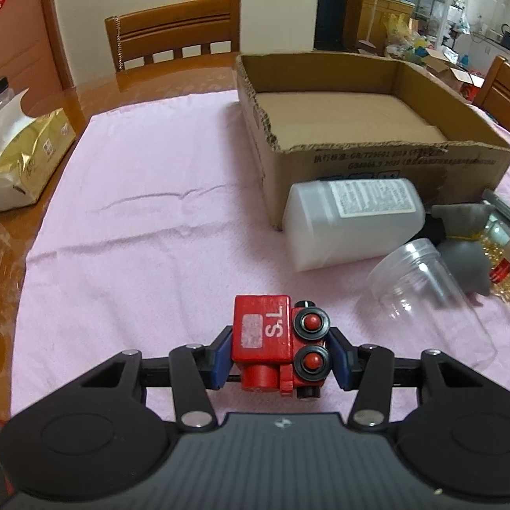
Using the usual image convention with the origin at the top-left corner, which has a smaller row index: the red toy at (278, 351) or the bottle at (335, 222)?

the bottle

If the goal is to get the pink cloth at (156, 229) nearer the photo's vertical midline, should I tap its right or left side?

left

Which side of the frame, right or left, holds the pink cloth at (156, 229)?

left

